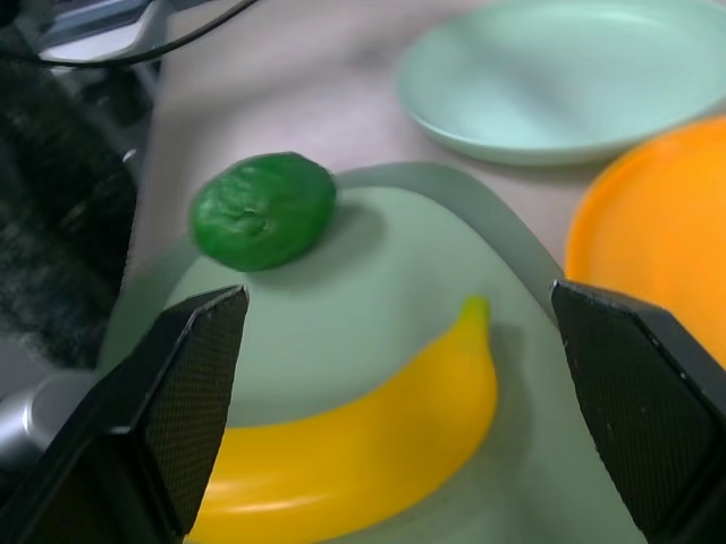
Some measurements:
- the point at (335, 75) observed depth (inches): 14.2
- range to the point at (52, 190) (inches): 19.9
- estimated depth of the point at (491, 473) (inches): 5.8
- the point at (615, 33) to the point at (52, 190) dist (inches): 22.2
